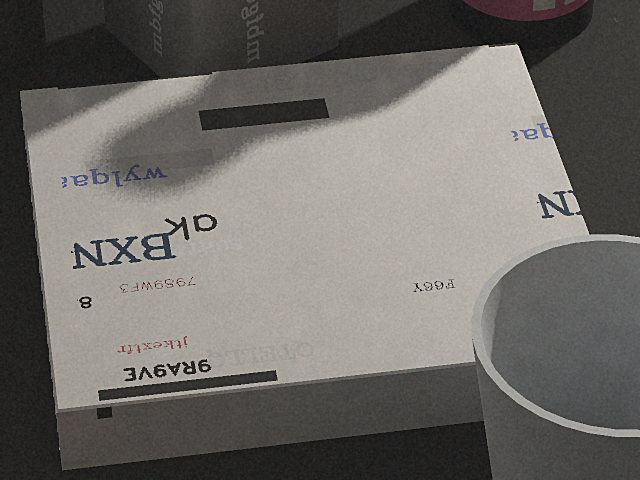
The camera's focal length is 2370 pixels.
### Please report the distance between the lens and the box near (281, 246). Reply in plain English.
Seen from the camera, the box near (281, 246) lies at a depth of 83.6 cm.

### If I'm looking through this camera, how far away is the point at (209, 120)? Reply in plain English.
The estimated depth of the point at (209, 120) from the camera is 88.9 cm.

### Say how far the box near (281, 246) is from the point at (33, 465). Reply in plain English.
Going straight from the box near (281, 246) to the point at (33, 465) covers 11.8 cm.

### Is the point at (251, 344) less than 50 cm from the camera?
No.

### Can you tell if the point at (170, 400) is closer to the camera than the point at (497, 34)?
Yes.

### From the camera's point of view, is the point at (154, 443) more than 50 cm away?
Yes.

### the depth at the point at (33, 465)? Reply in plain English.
From the lens, the point at (33, 465) is about 79.7 cm away.

